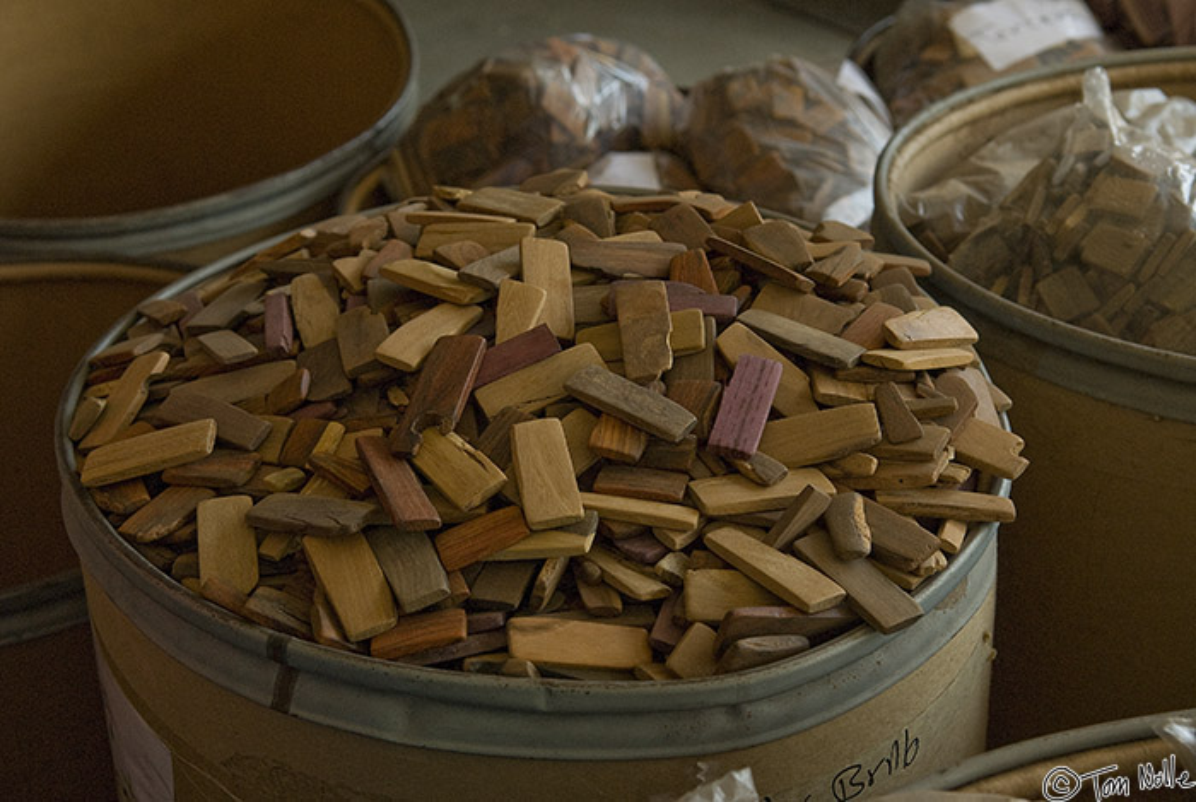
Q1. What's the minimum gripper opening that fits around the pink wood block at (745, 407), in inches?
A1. It's about 0.9 inches across.

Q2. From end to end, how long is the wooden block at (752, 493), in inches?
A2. Somewhere around 2.6 inches.

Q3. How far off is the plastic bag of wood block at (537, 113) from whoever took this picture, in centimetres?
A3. Depth: 142.5 centimetres.

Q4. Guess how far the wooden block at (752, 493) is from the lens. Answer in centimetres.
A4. The wooden block at (752, 493) sits about 84.3 centimetres away.

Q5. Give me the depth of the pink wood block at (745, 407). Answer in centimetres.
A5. Roughly 87.2 centimetres.

